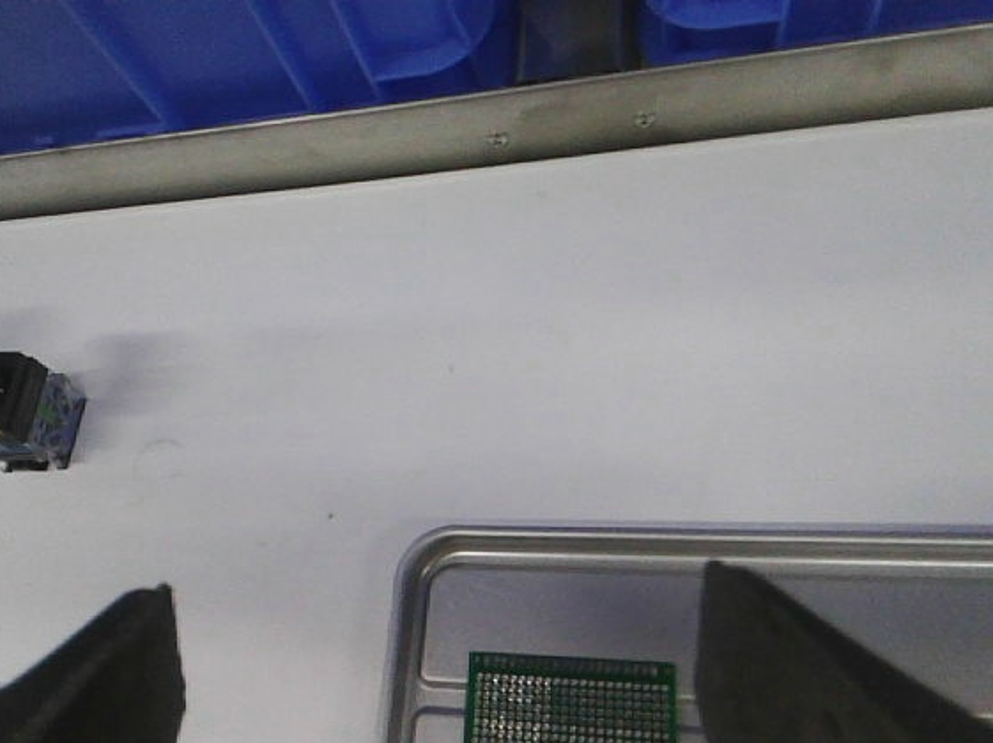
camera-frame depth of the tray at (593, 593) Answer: Roughly 26.5 cm.
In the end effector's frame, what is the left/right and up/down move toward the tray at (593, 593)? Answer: Right 4.8 cm; down 7.6 cm.
